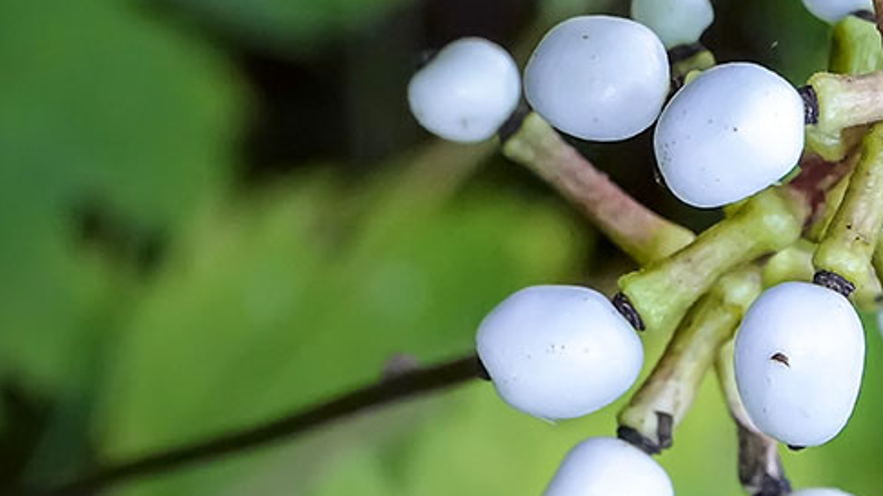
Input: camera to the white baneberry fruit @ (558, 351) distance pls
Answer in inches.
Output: 5in
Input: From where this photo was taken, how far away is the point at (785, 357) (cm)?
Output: 12cm
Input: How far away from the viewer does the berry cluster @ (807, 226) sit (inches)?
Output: 5in
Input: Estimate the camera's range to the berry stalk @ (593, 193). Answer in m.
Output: 0.14m
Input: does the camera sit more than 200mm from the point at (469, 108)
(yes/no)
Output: no
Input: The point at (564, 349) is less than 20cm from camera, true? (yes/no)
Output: yes
